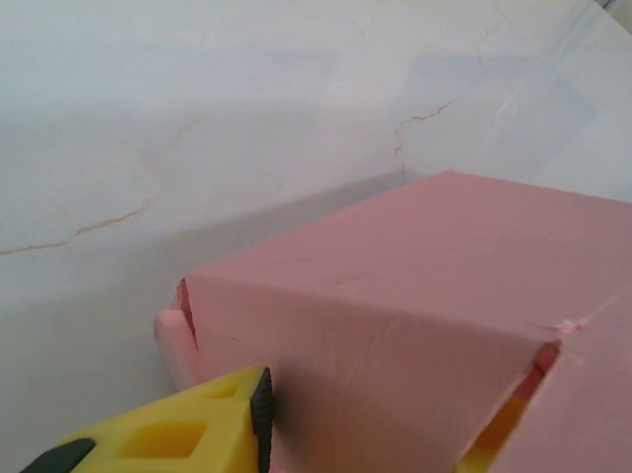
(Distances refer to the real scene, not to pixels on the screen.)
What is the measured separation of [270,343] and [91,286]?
0.098 m

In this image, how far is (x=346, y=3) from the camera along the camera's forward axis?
348 mm

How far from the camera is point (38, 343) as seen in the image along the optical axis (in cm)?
15.0

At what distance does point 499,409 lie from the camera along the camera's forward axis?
0.215 feet

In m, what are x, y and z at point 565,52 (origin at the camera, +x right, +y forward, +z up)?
(0.262, 0.444, 0.193)

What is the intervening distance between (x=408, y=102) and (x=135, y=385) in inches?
9.46

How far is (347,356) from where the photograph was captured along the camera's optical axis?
0.274 ft

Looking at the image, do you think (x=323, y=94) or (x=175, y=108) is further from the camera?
(x=323, y=94)

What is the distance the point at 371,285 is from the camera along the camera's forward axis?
0.092 meters

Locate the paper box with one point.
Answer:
(442,285)

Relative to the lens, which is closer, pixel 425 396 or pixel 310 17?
pixel 425 396

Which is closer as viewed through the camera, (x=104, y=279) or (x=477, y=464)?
(x=477, y=464)

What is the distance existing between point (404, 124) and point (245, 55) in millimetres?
110

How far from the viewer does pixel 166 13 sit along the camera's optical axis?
0.879 feet

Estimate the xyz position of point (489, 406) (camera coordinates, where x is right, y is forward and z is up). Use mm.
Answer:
(26, 65, -25)

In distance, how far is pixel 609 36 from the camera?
20.41 inches

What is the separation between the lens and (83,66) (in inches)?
8.79

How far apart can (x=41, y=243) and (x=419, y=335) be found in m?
0.154
